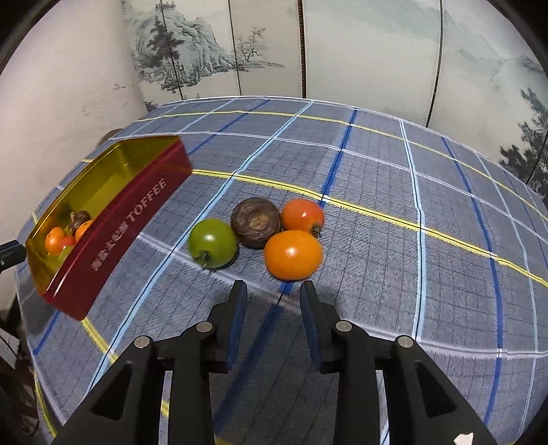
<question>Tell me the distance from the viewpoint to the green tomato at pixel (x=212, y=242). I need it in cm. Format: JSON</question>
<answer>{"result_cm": 14}</answer>
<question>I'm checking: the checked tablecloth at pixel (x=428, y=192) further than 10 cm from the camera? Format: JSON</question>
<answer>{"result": true}</answer>
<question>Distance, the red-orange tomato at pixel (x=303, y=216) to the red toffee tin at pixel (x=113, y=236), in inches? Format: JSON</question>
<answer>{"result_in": 7}</answer>
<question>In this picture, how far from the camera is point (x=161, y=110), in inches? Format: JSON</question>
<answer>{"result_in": 21}</answer>
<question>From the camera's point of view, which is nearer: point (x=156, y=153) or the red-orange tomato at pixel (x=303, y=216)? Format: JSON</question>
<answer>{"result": "red-orange tomato at pixel (x=303, y=216)"}</answer>
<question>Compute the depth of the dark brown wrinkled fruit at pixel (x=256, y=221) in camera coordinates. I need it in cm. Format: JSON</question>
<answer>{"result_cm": 16}</answer>
